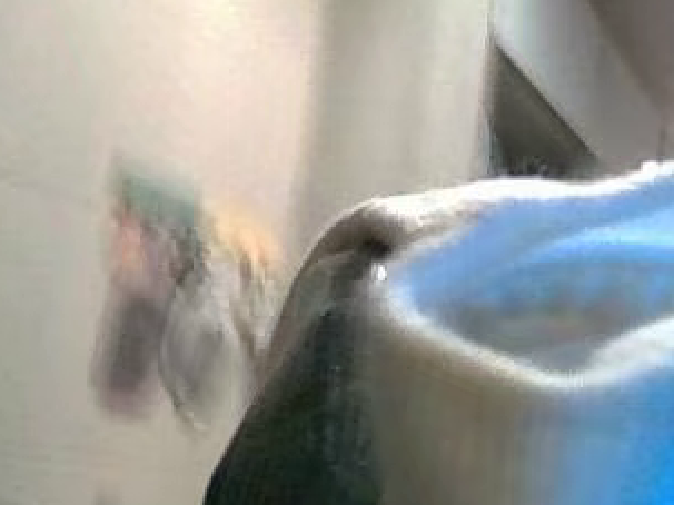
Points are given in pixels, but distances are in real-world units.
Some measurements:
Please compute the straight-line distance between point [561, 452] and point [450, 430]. Approximately 0.9 cm
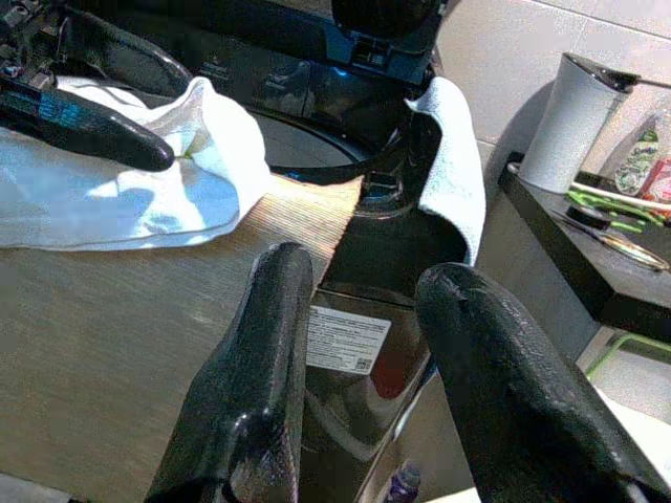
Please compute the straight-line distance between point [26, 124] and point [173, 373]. Approximately 17.2 cm
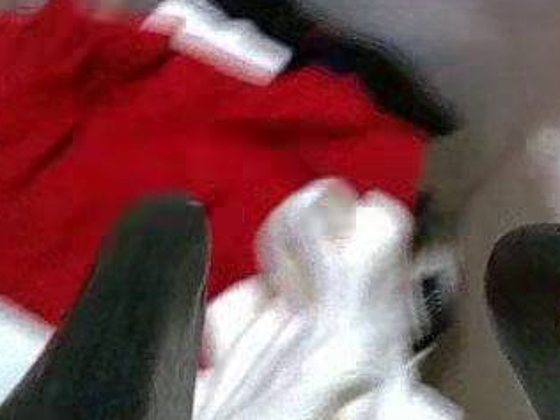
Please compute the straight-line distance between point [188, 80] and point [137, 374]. Approximately 21.1 cm
